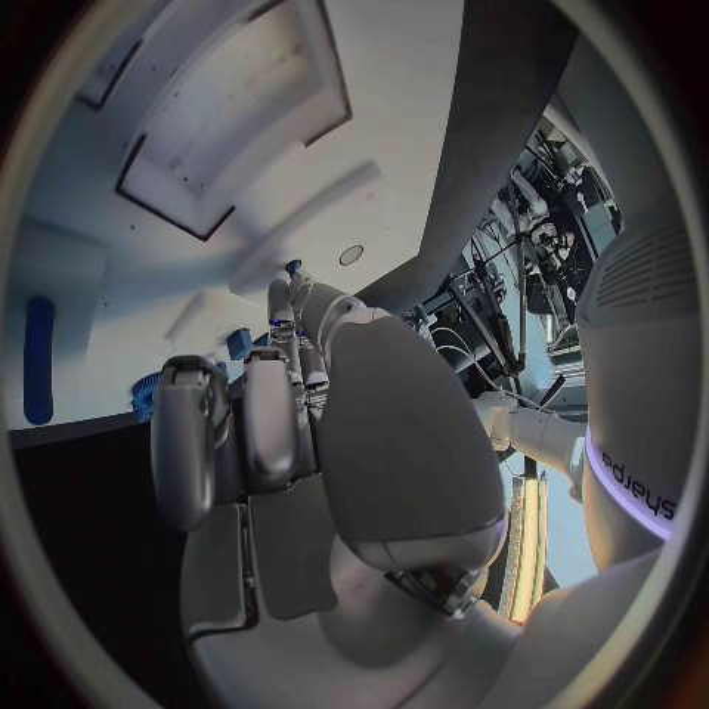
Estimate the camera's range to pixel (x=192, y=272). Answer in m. Depth: 0.09 metres.
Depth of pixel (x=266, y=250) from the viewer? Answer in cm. Somewhere near 11 centimetres.
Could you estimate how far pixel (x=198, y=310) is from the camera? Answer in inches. Pixel (x=198, y=310) sits about 5 inches away.
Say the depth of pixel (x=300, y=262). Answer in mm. Around 131 millimetres.
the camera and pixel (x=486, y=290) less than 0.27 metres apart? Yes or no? no
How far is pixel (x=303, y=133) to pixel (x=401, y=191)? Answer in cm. ~10 centimetres
